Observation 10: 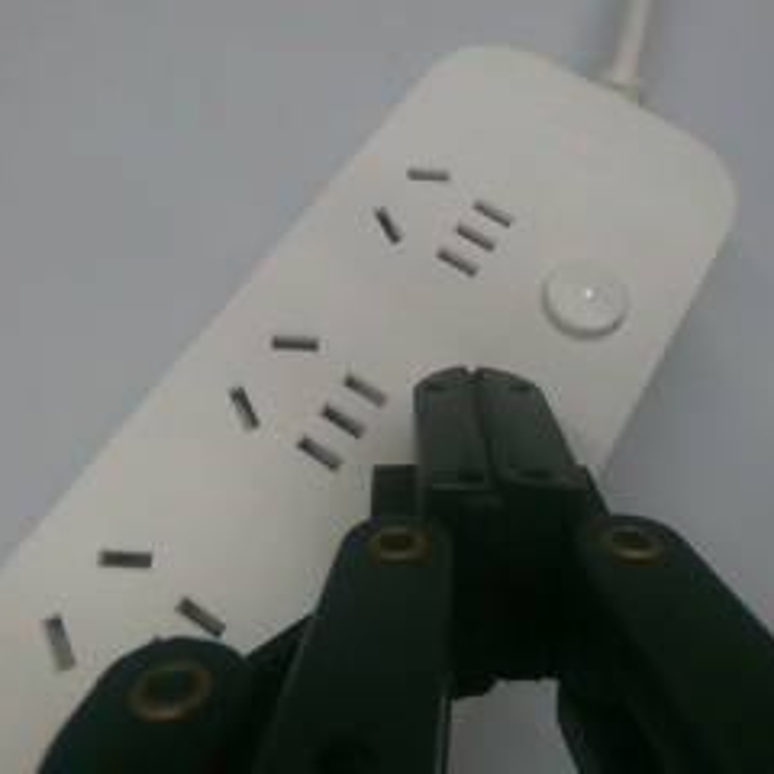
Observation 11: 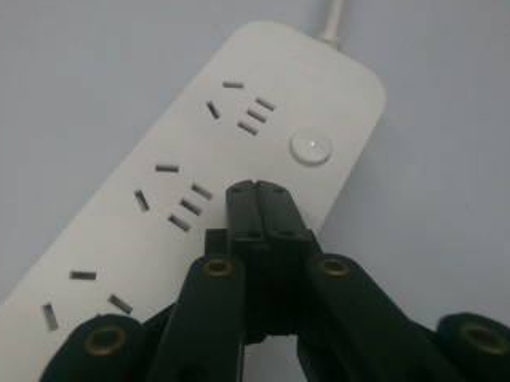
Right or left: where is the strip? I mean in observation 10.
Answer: left
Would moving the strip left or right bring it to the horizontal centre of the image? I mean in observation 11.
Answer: right
